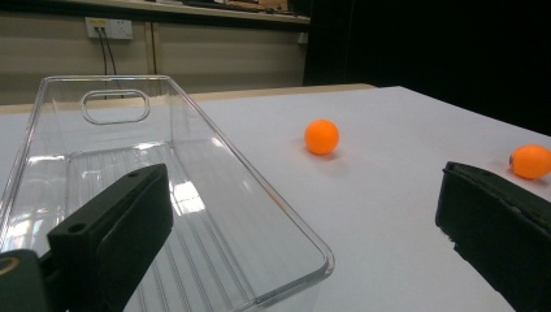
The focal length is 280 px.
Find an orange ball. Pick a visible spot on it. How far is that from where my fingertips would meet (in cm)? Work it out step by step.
Where the fingertips would meet: pixel (299, 174), depth ≈ 11.4 cm
Orange ball: pixel (322, 130), depth ≈ 31.4 cm
Ahead = object depth - fingertip depth = 31.4 - 11.4 = 20.0 cm
Right of the fingertips ≈ 4.3 cm
Down from the fingertips ≈ -3.6 cm
Distance = √(ahead² + right² + down²) = √(20.0² + 4.3² + (-3.6)²) = 20.8 cm
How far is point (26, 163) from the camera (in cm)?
14.5
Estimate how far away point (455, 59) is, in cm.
92.9
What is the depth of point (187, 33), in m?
1.43
